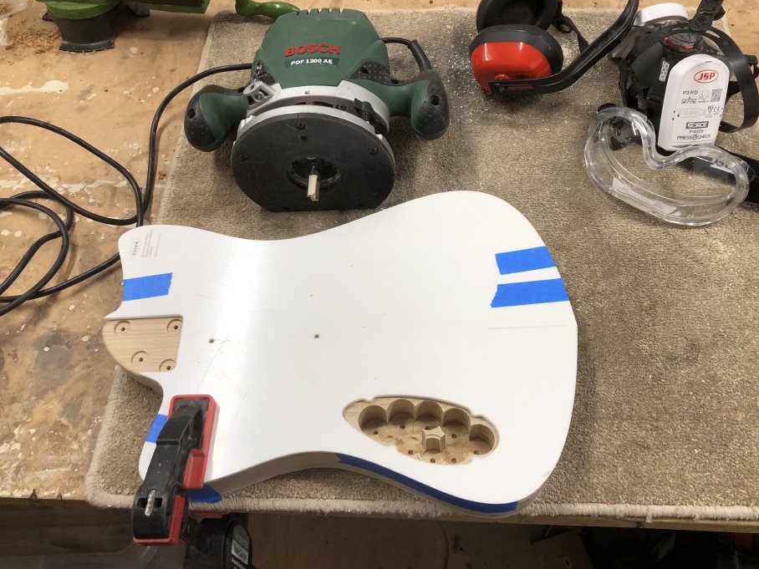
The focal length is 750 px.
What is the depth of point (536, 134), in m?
0.803
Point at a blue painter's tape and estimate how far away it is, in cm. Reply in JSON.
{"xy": [427, 488], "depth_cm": 57.5}
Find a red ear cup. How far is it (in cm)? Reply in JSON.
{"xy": [514, 53], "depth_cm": 77.1}
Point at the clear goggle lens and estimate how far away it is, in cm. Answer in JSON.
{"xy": [662, 175], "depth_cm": 76.7}
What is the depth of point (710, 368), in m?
0.669
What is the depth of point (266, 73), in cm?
69.8
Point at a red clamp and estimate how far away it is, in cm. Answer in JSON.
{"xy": [175, 470], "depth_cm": 55.1}
